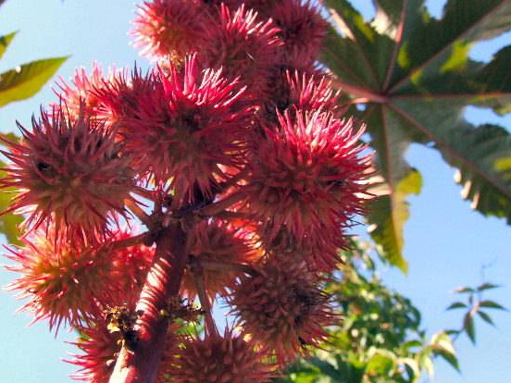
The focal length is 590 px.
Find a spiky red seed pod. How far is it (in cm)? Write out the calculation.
Pixel: (187, 129)
Edge pixels: (187, 60), (191, 199)
Apparent size = √((191 − 187)² + (199 − 60)²) = 139 px
Physical size ≈ 3.6 cm
Distance = focal length × physical size ÷ apparent size = 590 × 3.6 ÷ 139 = 15.3 cm
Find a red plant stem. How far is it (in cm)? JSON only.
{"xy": [147, 344], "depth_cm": 15.4}
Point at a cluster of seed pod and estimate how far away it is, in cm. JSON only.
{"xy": [205, 179], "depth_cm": 15.8}
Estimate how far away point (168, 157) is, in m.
0.153
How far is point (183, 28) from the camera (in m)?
0.226
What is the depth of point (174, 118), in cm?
15.2
